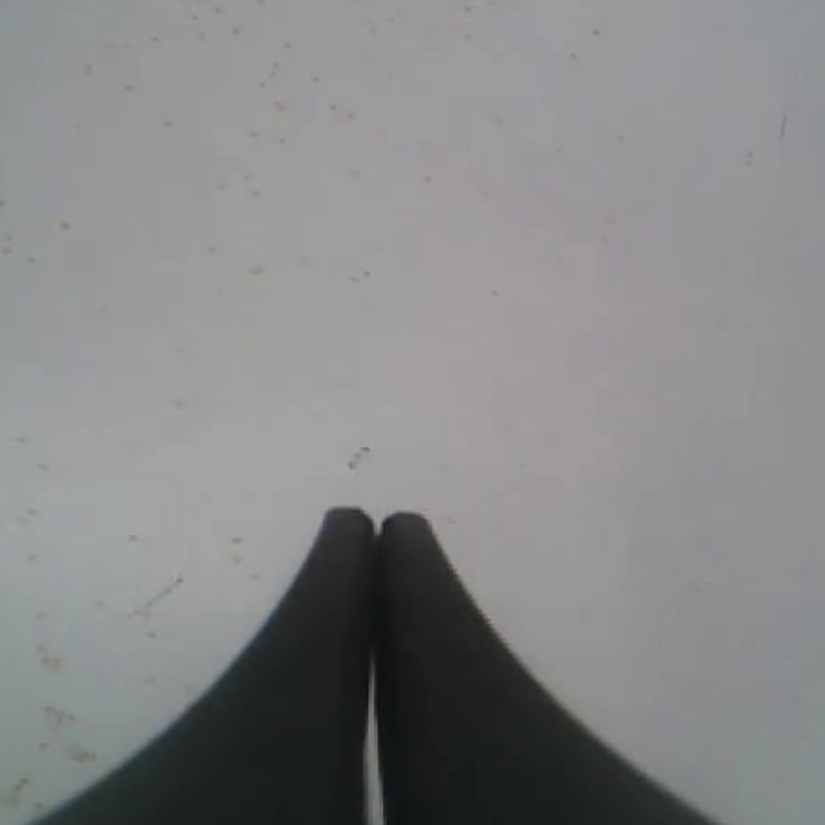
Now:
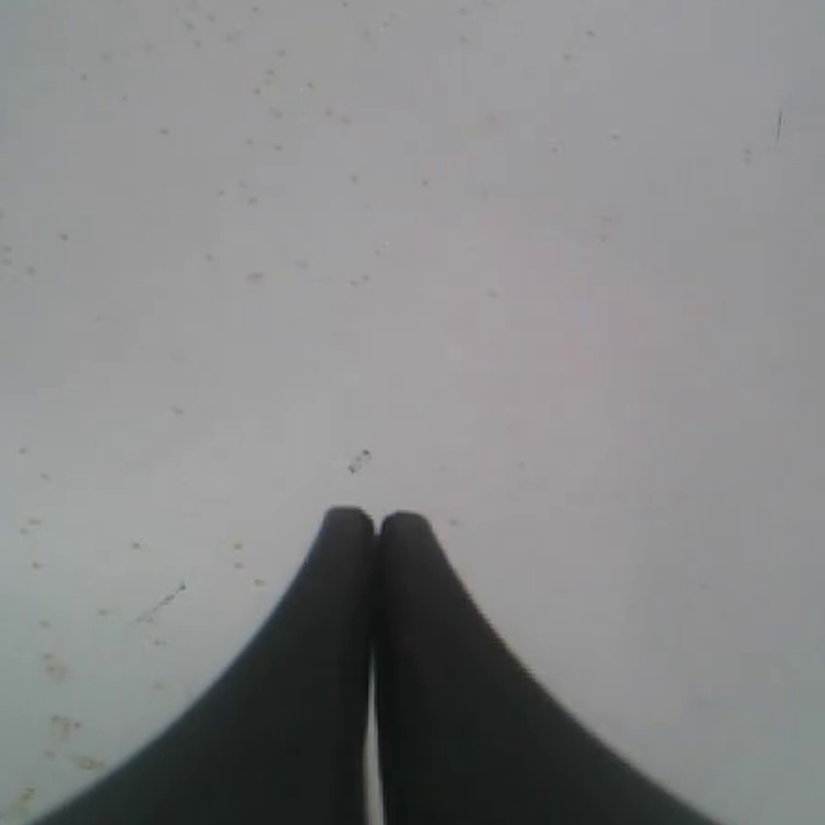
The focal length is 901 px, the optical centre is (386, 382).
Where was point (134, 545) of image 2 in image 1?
[131, 537]
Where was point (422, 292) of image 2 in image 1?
[423, 289]
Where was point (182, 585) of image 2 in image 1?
[178, 579]
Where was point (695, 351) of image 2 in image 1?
[694, 353]
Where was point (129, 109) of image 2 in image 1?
[132, 99]
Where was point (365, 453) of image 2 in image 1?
[364, 449]
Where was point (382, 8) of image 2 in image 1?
[388, 4]
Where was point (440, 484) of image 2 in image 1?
[438, 482]
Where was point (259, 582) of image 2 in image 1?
[255, 576]
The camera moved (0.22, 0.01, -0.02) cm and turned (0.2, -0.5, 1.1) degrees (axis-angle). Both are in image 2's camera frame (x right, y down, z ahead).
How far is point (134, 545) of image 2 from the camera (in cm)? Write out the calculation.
Match in image 1: (131, 537)
Lens distortion: small
With the camera's turn undone = (131, 537) rotated by (-0.2, 0.5, -1.1) degrees = (142, 545)
Parallax in x = 142 - 134 = 8 px, too small to triangulate
Estimated depth ~ 24.7 cm
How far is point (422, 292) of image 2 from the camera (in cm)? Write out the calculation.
Match in image 1: (423, 289)
Lens distortion: small
With the camera's turn undone = (423, 289) rotated by (-0.2, 0.5, -1.1) degrees = (429, 291)
Parallax in x = 429 - 422 = 7 px, too small to triangulate
Estimated depth ~ 26.8 cm
